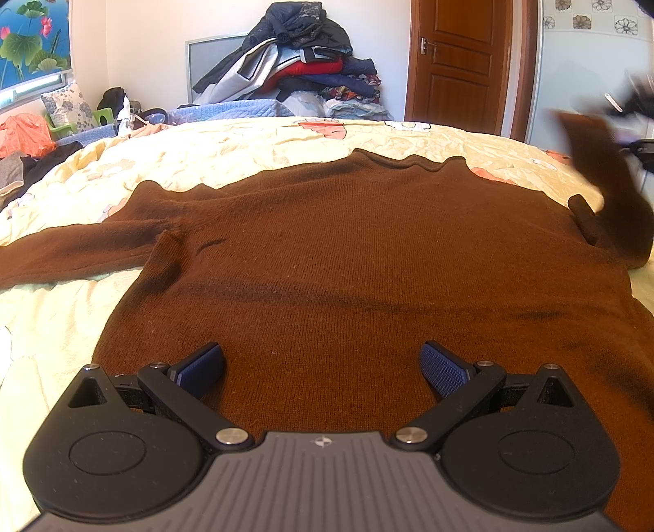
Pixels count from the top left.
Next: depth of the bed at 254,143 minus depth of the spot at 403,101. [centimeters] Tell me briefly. Just about -169.5 cm.
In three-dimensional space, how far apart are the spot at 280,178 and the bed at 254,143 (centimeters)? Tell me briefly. About 19.4 cm apart.
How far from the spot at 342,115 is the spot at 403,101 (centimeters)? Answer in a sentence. The distance is about 69.4 cm.
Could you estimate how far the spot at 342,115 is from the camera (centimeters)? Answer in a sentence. Its depth is about 184.7 cm.
